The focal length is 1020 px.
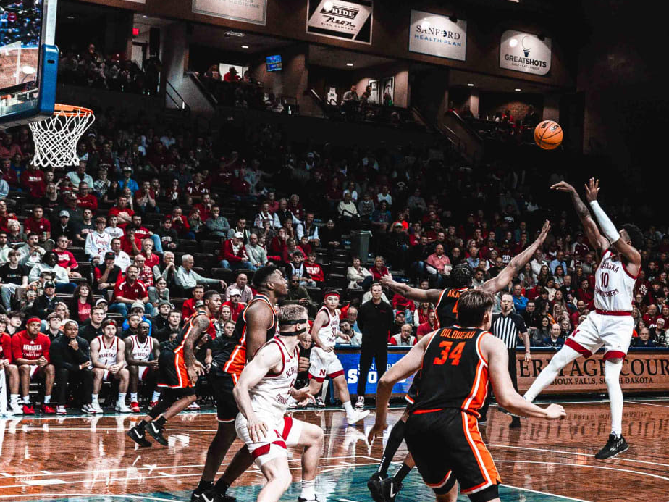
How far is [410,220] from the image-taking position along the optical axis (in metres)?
25.4

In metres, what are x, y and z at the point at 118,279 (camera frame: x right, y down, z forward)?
(-3.51, 0.46, 16.86)

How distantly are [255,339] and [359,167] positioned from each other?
19650 millimetres

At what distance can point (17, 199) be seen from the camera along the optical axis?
19.2 m

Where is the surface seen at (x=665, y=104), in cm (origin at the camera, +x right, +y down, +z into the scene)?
(1047, -463, 3182)

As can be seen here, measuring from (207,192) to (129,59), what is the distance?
7245 millimetres

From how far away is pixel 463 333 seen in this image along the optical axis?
5765 mm

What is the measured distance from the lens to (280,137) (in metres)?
27.5

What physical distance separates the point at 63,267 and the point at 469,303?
1223cm

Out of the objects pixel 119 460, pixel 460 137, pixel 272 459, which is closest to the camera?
pixel 272 459

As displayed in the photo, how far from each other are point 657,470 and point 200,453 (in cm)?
479

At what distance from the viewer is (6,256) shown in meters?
16.7

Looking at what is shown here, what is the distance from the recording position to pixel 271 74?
3144 cm

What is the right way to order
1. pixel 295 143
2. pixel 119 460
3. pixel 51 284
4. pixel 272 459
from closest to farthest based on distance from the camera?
1. pixel 272 459
2. pixel 119 460
3. pixel 51 284
4. pixel 295 143

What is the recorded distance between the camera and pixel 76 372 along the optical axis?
14.8 m

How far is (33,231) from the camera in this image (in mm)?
17725

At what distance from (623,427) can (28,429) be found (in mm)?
8161

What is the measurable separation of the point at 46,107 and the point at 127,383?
6.89 m

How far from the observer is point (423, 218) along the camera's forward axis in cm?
2516

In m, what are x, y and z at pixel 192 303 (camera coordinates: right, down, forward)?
(-2.25, 0.84, 16.38)

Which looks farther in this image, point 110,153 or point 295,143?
point 295,143

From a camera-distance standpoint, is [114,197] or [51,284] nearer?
[51,284]

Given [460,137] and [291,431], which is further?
[460,137]
